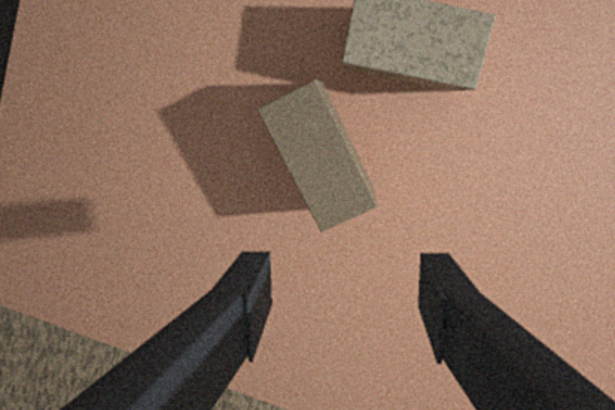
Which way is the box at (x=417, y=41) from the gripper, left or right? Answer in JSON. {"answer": "right"}
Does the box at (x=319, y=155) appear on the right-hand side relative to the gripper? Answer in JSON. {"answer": false}
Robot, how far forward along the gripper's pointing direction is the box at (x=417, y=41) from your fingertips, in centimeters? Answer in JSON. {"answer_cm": 8.9}
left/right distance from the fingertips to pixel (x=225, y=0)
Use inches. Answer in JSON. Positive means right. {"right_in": -3.4}
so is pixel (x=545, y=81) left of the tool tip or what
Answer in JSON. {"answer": false}
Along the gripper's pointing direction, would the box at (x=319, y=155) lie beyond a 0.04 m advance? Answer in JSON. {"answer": true}
